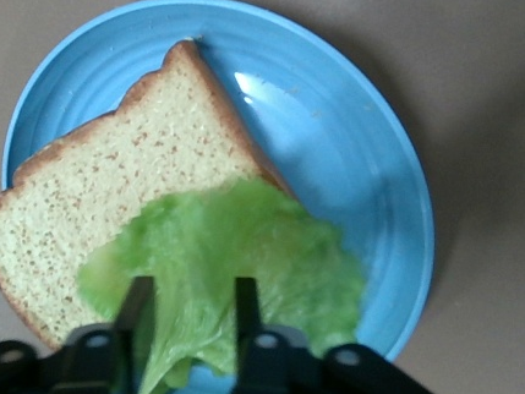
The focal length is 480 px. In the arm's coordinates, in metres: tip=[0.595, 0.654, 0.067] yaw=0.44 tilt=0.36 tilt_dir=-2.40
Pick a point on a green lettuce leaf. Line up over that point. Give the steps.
Green lettuce leaf: pixel (197, 241)
Going straight down, the gripper lands at: (197, 303)
Gap right in the image ≈ -0.006 m
Gap up in the image ≈ 0.016 m
Image right, in the arm's axes = (cos(yaw), sin(yaw)) = (cos(0.44), sin(0.44)) = (0.905, 0.426)
Image up, in the arm's axes = (-sin(yaw), cos(yaw)) = (-0.426, 0.905)
Move = gap right × image right + gap up × image up = -0.006 × (0.905, 0.426) + 0.016 × (-0.426, 0.905) = (-0.012, 0.012) m
Target = tip + move = (0.595, 0.654) + (-0.012, 0.012) = (0.583, 0.666) m
Length of the move = √((-0.012)² + 0.012²) = 0.017 m
Lined up to begin with (within 0.02 m)? 0.017 < 0.02, so yes
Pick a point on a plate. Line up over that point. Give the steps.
Plate: pixel (317, 116)
Going straight down, the gripper lands at: (197, 303)
Gap right in the image ≈ 0.030 m
Gap up in the image ≈ 0.058 m
Image right, in the arm's axes = (cos(yaw), sin(yaw)) = (cos(0.44), sin(0.44)) = (0.905, 0.426)
Image up, in the arm's axes = (-sin(yaw), cos(yaw)) = (-0.426, 0.905)
Move = gap right × image right + gap up × image up = 0.030 × (0.905, 0.426) + 0.058 × (-0.426, 0.905) = (0.002, 0.065) m
Target = tip + move = (0.595, 0.654) + (0.002, 0.065) = (0.597, 0.719) m
Length of the move = √(0.002² + 0.065²) = 0.065 m
Lined up to begin with (within 0.02 m)? 0.065 ≥ 0.02, so no
